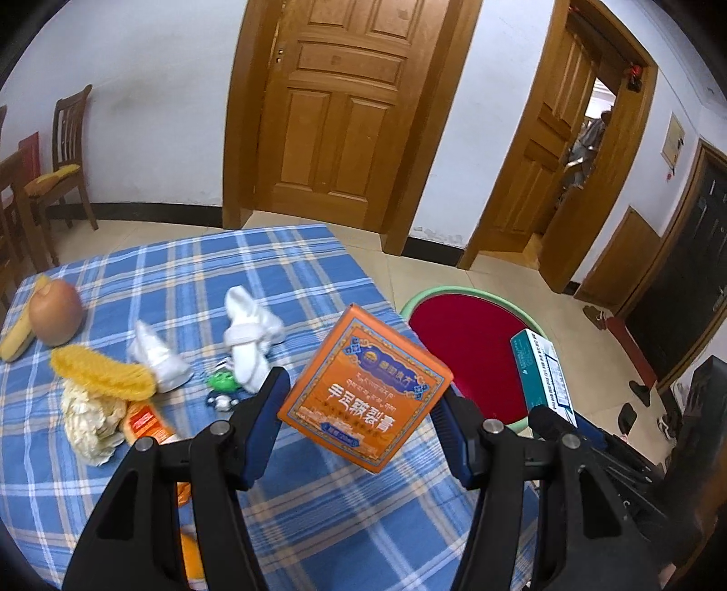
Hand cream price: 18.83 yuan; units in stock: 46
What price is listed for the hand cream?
The hand cream is listed at 18.83 yuan.
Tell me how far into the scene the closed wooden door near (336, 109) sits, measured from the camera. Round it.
Approx. 118cm.
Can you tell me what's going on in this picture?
Black grippers hold up small boxes near a cloth-covered table scattered with assorted items, in a room with white walls and wooden doors.
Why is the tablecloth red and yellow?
The tablecloth isn't red and yellow; it's a blue and white plaid.
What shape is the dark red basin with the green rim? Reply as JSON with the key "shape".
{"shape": "round"}
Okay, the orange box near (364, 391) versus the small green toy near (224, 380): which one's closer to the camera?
The orange box.
